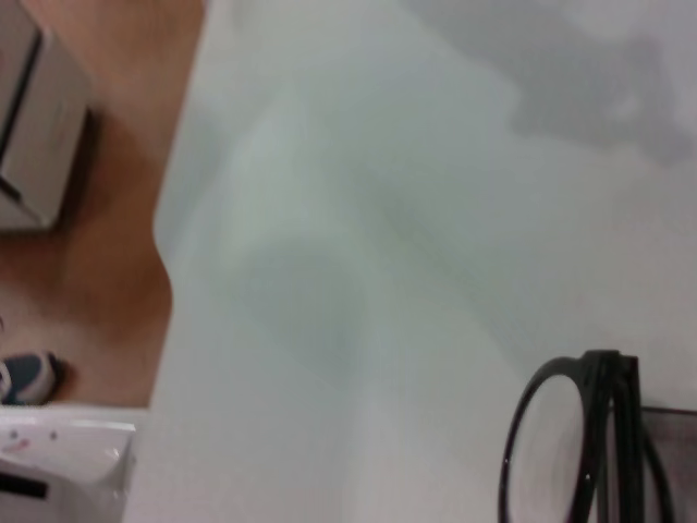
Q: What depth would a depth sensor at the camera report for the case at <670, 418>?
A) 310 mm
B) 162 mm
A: A
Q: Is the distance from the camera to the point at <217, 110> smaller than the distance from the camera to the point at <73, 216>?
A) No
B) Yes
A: B
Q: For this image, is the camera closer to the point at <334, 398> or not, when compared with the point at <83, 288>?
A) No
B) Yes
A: B
